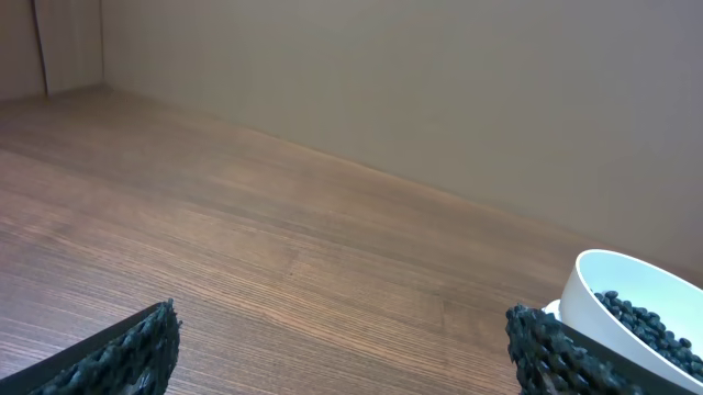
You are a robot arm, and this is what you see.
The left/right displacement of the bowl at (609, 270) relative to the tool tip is 0.254 m right.
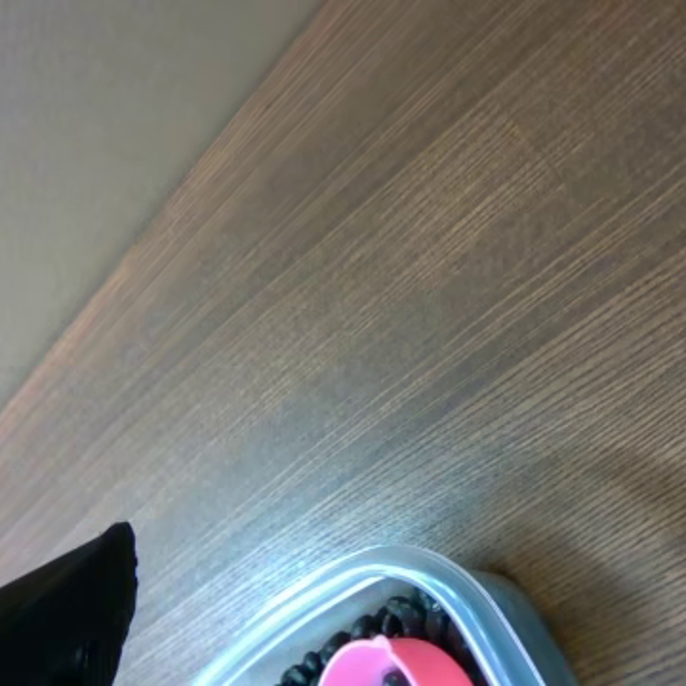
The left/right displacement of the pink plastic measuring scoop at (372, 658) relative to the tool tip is 0.023 m left.
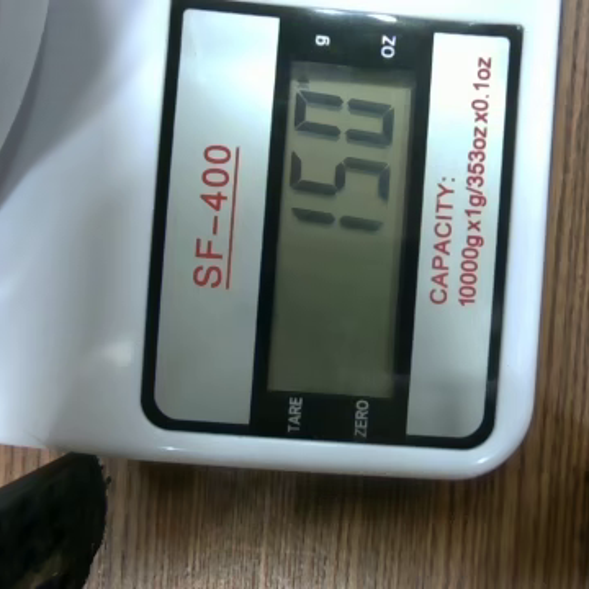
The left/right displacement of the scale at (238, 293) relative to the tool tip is 0.019 m left.
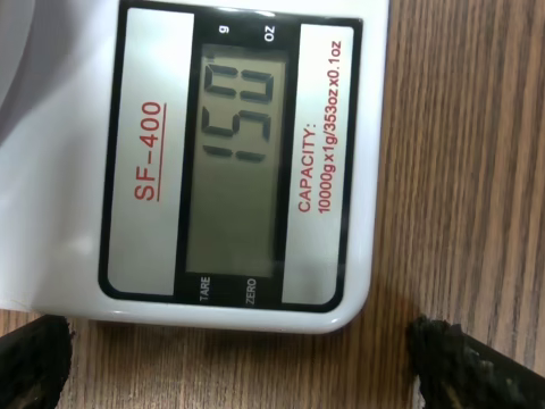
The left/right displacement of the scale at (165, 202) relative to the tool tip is 0.018 m left.
